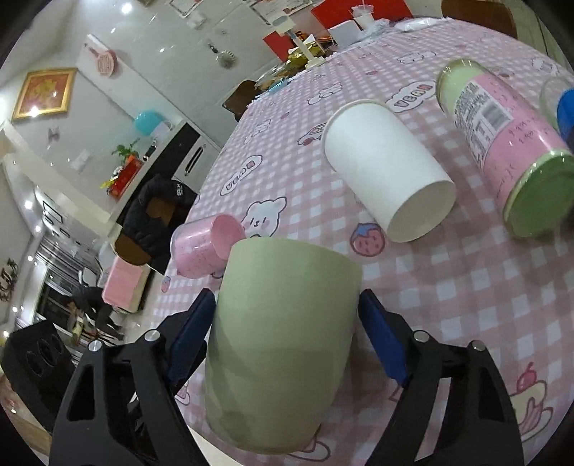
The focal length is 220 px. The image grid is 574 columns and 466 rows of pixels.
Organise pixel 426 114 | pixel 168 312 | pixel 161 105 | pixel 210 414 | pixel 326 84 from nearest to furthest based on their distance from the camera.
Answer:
1. pixel 210 414
2. pixel 426 114
3. pixel 168 312
4. pixel 326 84
5. pixel 161 105

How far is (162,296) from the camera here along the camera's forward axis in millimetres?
315

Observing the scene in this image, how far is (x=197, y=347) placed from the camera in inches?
3.34

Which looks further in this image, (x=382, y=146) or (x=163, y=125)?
(x=163, y=125)

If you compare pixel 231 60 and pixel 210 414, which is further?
pixel 231 60

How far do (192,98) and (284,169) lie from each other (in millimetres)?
1315

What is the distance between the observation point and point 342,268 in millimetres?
97

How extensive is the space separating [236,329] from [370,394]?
8.7cm

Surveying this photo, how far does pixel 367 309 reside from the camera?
100 millimetres

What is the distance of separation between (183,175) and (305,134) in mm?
1114

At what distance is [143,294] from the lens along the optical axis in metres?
2.475

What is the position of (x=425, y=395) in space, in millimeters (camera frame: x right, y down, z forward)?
(42, 49, 43)

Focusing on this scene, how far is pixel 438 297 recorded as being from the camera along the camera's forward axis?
0.103 metres

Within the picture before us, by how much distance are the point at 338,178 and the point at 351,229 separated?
0.066 m

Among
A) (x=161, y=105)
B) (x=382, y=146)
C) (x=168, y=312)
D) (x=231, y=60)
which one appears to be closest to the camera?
(x=382, y=146)

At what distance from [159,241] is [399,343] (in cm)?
99.4

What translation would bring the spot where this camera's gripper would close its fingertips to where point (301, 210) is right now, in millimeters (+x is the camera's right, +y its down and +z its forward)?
(14, -60, 90)

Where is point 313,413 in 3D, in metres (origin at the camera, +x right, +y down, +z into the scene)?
(0.013, 0.084, 0.078)

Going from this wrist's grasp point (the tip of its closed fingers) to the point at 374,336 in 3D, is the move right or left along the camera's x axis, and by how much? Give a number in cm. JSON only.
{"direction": "right", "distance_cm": 4.0}

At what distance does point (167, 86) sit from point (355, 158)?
5.064ft

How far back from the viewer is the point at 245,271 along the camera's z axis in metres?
0.096

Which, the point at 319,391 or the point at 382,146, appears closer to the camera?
the point at 319,391

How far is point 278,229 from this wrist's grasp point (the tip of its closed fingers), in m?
0.104

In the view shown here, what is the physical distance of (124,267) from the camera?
217.8 cm

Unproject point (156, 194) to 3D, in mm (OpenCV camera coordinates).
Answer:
(-591, -179, 883)

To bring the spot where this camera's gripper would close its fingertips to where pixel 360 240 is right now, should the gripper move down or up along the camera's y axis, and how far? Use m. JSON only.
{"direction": "up", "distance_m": 0.032}

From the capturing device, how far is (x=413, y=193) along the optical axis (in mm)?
94
